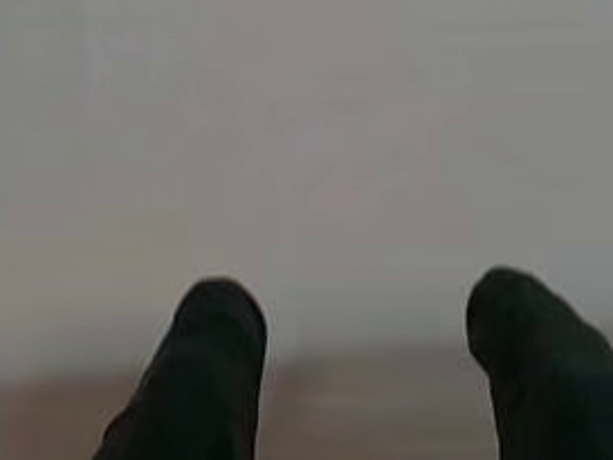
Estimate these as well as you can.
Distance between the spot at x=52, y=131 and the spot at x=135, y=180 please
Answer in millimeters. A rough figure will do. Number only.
31
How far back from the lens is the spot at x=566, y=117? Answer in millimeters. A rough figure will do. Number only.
229
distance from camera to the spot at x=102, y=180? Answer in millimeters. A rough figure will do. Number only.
249
